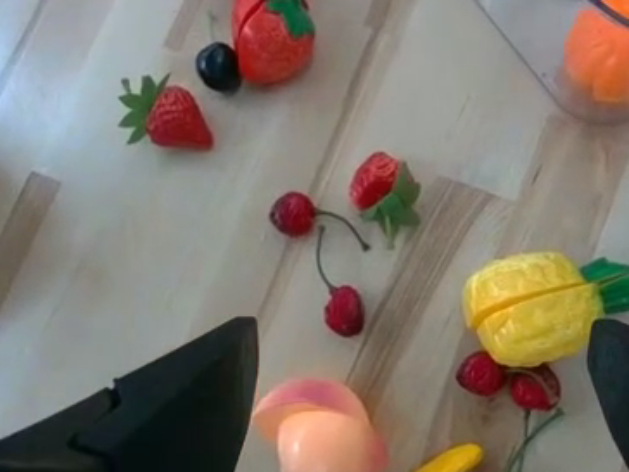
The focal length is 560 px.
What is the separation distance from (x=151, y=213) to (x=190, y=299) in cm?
5.4

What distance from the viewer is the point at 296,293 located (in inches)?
11.35

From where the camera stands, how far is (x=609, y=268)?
9.04 inches

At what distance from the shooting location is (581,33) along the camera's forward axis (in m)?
0.245

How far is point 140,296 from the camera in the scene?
1.020 ft

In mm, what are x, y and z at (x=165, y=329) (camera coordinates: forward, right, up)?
(304, -78, -49)

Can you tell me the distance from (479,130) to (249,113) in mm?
125

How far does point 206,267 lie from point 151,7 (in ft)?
0.530

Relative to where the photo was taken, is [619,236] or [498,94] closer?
[619,236]

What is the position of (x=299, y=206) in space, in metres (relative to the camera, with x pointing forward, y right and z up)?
(0.278, -0.007, 0.014)

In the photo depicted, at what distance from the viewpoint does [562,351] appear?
0.724 ft

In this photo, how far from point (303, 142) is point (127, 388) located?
0.237 metres

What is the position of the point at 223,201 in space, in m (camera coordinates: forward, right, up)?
(0.308, -0.048, 0.018)

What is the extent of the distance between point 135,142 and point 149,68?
1.78 inches

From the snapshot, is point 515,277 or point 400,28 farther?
point 400,28

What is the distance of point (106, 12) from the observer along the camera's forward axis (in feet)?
1.153

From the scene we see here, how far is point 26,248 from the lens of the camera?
1.101 feet

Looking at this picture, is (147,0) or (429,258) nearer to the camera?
(429,258)

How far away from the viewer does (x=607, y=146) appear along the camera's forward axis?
0.260m

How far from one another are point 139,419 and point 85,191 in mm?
290

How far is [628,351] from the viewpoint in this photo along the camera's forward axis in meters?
0.087

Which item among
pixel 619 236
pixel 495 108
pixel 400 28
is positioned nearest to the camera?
pixel 619 236

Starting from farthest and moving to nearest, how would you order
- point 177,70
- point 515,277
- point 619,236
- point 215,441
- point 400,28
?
point 177,70, point 400,28, point 619,236, point 515,277, point 215,441
